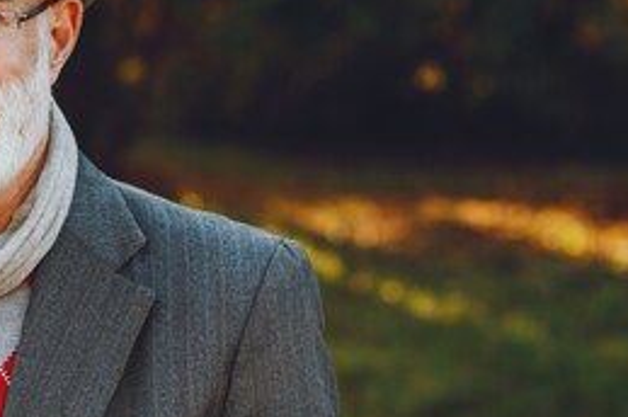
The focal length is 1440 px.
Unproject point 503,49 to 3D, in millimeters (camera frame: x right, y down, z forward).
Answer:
(1346, -1133, 10588)

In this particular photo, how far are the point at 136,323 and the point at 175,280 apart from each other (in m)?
0.10

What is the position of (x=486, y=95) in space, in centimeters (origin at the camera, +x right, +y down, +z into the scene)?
(234, -153, 2016)

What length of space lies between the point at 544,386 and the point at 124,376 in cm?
624

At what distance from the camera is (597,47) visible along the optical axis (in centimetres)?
1937

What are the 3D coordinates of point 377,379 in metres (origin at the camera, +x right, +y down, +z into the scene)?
(0.36, 0.99, 8.34)

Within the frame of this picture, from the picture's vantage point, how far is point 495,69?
38.5 feet

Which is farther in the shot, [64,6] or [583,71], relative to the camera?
[583,71]

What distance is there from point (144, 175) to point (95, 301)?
13.6 metres

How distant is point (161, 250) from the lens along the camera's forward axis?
7.60 ft

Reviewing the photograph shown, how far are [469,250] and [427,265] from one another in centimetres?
85

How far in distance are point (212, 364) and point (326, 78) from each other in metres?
18.7

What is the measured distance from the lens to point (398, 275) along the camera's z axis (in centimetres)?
1119

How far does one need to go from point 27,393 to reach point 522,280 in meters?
9.07

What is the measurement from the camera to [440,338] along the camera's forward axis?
9.23 m

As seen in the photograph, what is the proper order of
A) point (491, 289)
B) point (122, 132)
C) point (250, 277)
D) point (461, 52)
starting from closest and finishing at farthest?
point (250, 277)
point (491, 289)
point (122, 132)
point (461, 52)

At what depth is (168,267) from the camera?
2284 millimetres

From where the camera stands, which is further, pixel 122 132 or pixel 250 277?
pixel 122 132

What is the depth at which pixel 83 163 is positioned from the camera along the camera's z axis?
2.50 meters

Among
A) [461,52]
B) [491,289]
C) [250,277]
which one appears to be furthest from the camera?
[461,52]

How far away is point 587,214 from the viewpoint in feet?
47.7

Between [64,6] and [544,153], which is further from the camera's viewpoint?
[544,153]

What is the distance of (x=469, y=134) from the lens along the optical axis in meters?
21.6
